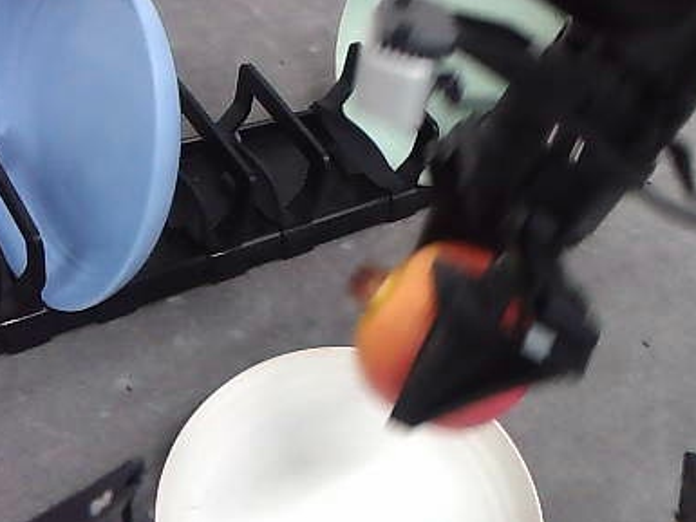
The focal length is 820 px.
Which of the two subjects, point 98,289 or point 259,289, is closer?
point 98,289

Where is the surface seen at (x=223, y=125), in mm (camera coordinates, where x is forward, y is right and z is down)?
(601, -89, -97)

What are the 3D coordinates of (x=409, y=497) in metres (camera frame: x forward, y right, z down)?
(0.457, 0.034, 0.133)

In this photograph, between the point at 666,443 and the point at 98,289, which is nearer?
the point at 98,289

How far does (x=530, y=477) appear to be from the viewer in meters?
0.488

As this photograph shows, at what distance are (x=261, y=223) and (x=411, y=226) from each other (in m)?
0.119

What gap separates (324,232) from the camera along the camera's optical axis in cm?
57.3

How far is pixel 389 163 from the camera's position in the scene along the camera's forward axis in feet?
2.028

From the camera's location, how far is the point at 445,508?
455 millimetres

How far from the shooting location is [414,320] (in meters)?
0.313

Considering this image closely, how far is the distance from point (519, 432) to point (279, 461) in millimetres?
154

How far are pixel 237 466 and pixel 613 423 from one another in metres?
0.246

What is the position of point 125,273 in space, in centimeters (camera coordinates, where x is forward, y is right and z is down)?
(42.6, -11.2, 0.7)

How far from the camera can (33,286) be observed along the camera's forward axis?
47.0 centimetres

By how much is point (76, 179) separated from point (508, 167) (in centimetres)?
28.9

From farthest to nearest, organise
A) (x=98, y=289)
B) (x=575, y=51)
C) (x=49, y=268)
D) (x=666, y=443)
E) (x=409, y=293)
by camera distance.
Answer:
(x=666, y=443)
(x=49, y=268)
(x=98, y=289)
(x=409, y=293)
(x=575, y=51)

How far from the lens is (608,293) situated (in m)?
0.603

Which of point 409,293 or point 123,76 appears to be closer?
point 409,293

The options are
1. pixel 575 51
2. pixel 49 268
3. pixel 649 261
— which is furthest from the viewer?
pixel 649 261

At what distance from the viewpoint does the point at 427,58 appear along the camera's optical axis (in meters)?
0.311

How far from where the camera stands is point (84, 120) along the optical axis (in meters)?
0.491

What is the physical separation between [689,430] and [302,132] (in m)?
0.324
